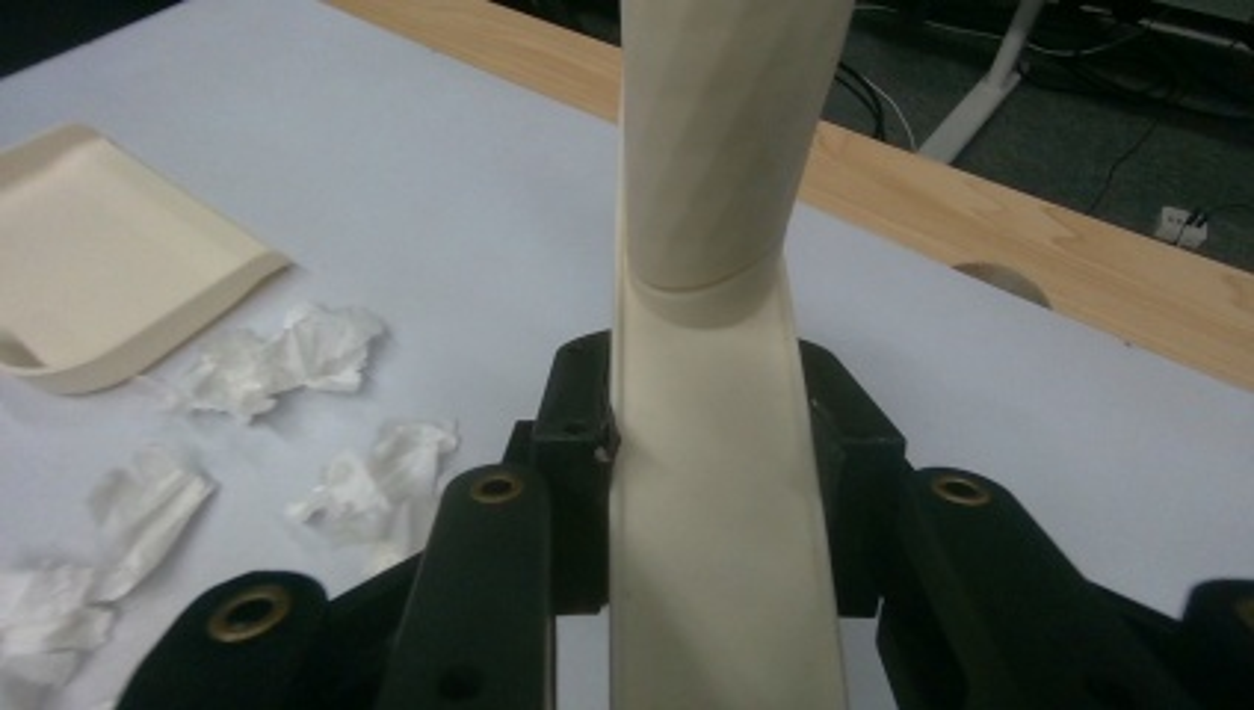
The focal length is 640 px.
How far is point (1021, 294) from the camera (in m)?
0.288
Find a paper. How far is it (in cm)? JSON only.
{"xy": [371, 504], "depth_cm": 18.7}
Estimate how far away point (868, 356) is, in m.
0.250
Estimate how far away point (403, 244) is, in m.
0.295
